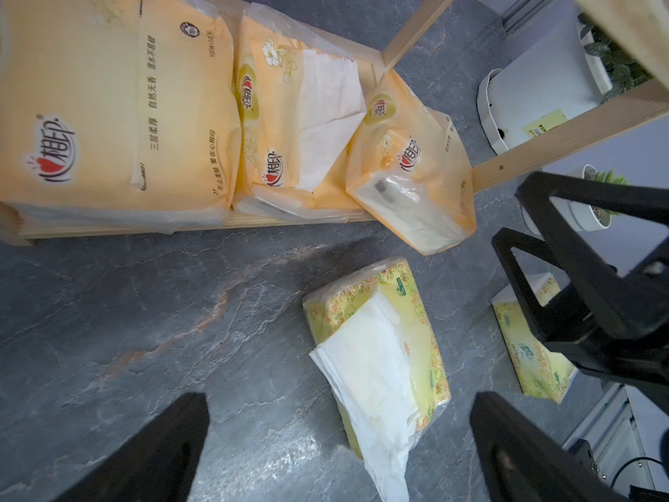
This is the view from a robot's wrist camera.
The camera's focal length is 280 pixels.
Projected onto the approach axis, the distance from the fingertips to the pale green box at [381, 347] comes to 4 inches.
With respect to the fingers, the pale green box at [381, 347] is located on the right.
